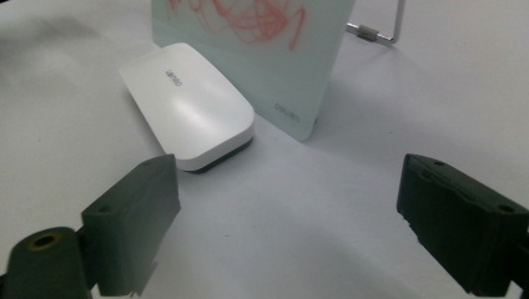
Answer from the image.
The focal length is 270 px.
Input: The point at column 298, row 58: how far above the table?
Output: 0.048m
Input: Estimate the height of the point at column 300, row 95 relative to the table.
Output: 0.030m
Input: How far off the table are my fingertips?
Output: 0.050m
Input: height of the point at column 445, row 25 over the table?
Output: 0.000m
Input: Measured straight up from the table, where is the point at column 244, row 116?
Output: 0.024m
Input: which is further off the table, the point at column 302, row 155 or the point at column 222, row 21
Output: the point at column 222, row 21
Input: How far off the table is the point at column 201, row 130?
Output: 0.026m
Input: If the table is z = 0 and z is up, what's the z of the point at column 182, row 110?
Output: 0.029m
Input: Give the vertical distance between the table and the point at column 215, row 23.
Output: 0.045m
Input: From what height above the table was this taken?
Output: 0.143m
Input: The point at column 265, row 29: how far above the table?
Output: 0.055m
